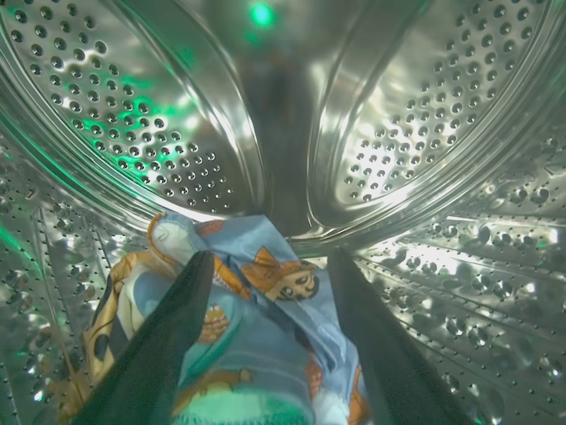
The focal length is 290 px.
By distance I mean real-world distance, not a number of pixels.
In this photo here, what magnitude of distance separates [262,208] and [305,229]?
60 mm

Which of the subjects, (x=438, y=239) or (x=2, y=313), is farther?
(x=438, y=239)

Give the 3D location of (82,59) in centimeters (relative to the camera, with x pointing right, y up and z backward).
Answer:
(-17.7, 13.5, -24.2)

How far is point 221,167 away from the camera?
31.3 cm

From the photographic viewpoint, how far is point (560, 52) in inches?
8.80

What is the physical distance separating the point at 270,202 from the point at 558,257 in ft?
0.835

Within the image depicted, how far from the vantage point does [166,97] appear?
0.266 m

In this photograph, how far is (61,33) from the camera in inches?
8.94

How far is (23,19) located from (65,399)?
0.292m

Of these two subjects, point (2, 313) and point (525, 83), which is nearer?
point (2, 313)

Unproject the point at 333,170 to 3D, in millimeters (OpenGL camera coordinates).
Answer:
(55, 45, -310)

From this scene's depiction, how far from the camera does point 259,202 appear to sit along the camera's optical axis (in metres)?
0.334

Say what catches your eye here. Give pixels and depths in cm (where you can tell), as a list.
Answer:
- steel drum [137,118]: 27.9 cm
- blue clothes [254,336]

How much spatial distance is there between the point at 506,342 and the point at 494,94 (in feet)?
0.699

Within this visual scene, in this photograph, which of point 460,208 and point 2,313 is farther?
point 460,208

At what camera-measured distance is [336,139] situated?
0.949 ft

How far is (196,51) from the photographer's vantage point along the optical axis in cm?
23.8

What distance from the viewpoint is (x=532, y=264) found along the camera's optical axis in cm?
22.0
